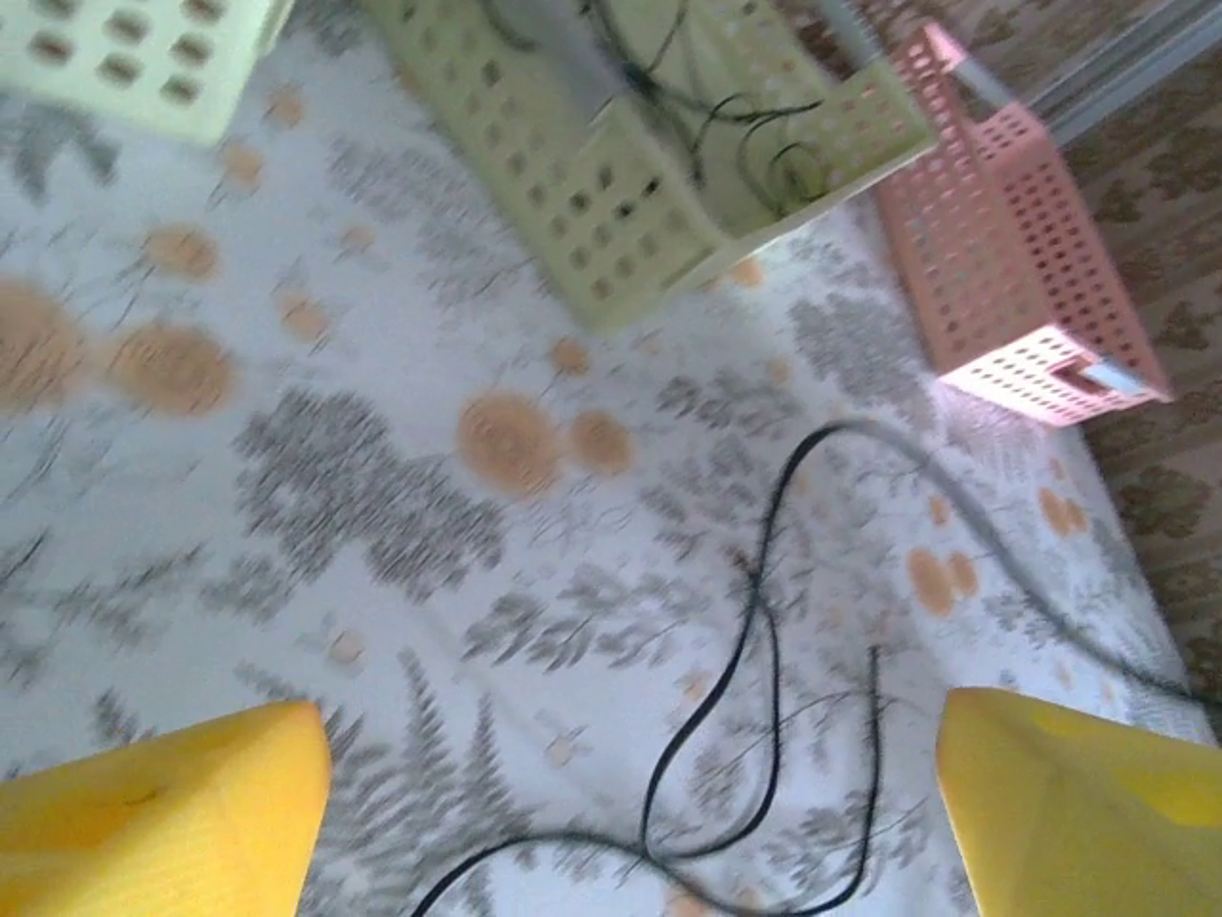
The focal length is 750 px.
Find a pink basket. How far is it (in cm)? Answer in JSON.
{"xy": [1024, 310], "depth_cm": 46.5}
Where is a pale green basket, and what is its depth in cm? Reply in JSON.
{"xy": [163, 65], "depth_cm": 20.4}
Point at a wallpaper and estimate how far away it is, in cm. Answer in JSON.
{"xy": [319, 453], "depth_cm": 22.0}
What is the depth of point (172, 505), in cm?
19.0
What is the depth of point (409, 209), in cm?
27.9
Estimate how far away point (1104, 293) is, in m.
0.613
